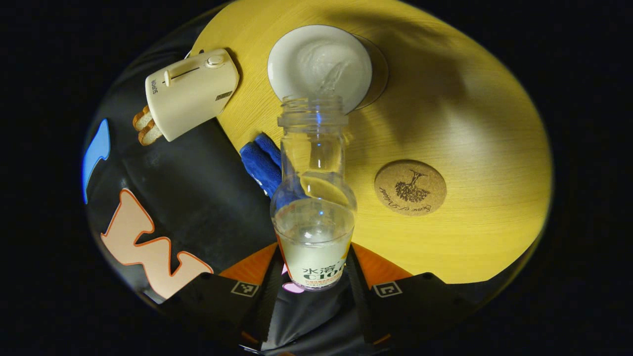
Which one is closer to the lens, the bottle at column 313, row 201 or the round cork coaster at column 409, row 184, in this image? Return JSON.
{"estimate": "bottle"}
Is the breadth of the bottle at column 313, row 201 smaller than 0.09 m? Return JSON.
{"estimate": true}
